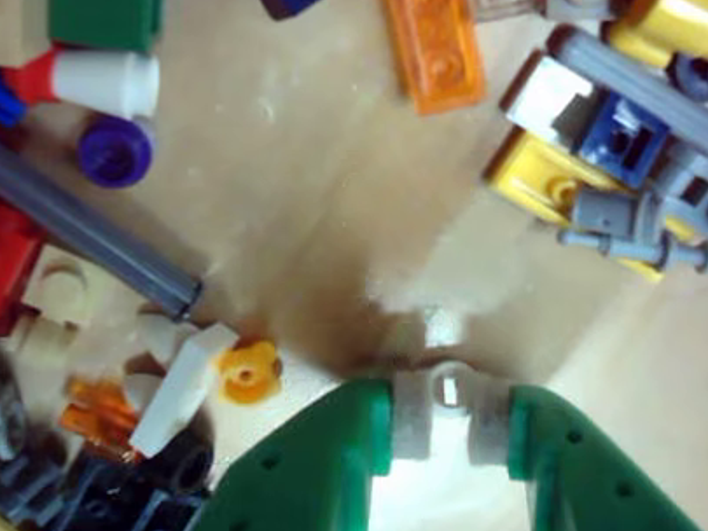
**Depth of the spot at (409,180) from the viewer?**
Approx. 8.8 cm

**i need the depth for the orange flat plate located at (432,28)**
Approx. 7.9 cm

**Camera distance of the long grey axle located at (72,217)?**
Approx. 8.1 cm

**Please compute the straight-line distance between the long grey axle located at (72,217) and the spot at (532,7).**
Approx. 6.7 cm

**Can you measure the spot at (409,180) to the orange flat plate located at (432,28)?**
Approx. 2.1 cm

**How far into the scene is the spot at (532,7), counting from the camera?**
Approx. 7.9 cm

